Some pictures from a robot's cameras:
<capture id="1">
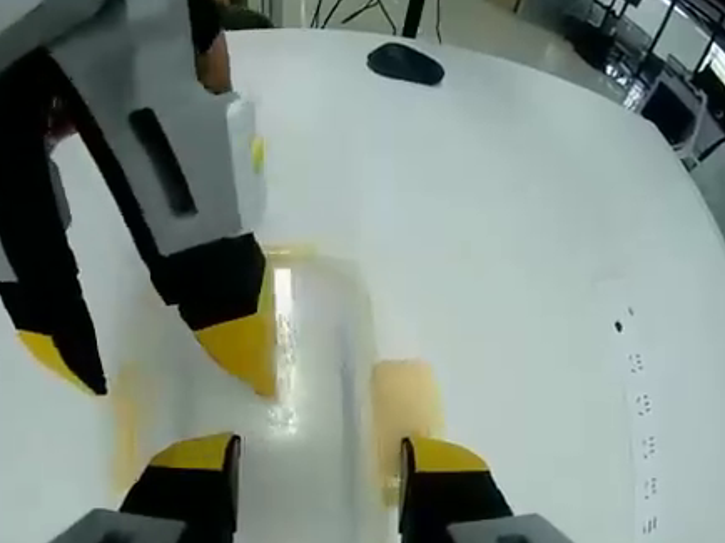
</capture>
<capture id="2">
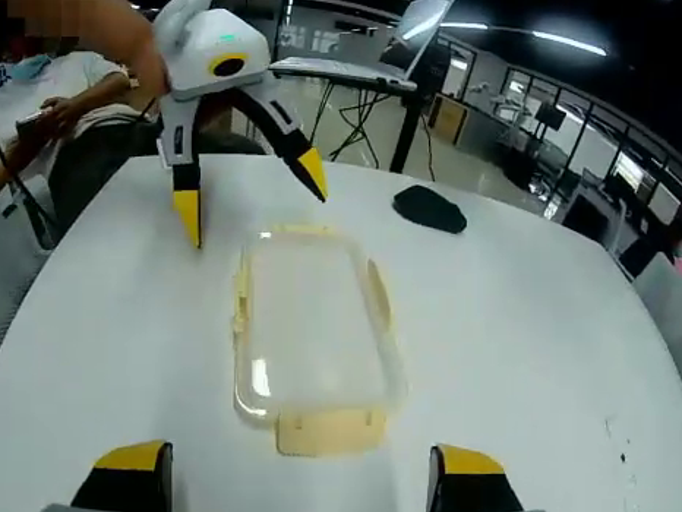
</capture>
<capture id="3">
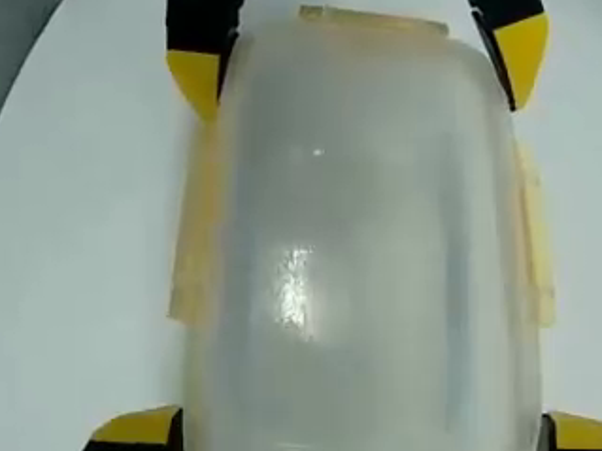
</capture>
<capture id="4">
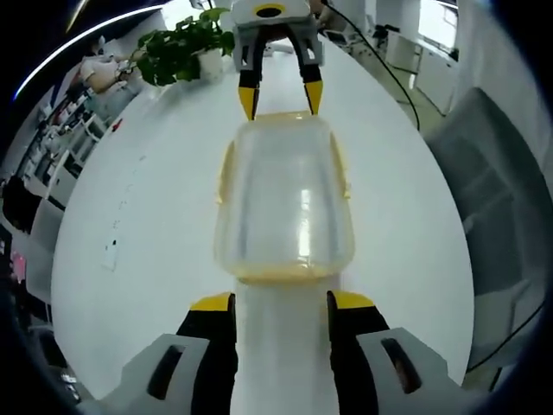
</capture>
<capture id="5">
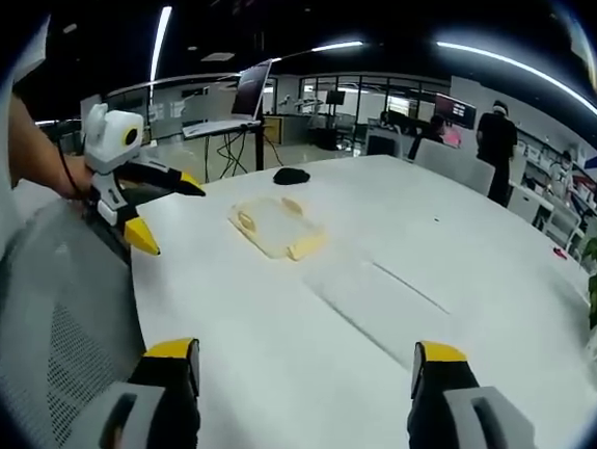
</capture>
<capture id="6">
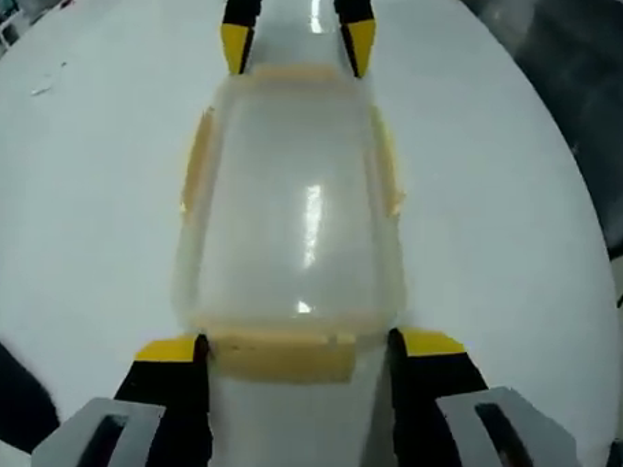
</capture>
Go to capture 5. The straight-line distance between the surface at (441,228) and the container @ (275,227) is 0.371 m.
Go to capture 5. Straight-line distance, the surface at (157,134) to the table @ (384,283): 5.891 m.
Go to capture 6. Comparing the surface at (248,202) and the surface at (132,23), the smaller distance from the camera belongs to the surface at (248,202).
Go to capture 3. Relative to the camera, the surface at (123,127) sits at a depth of 0.209 m.
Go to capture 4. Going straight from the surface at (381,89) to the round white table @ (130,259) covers 0.652 m.
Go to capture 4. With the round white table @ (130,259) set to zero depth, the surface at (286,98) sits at 0.136 m.
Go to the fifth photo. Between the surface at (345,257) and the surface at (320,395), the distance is 0.209 m.
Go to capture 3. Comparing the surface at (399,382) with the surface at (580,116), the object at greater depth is the surface at (580,116).
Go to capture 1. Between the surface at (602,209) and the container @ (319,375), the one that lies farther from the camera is the surface at (602,209).
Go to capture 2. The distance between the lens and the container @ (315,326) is 0.218 m.
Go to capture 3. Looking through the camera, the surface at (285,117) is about 0.159 m away.
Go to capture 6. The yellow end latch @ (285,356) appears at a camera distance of 0.121 m.
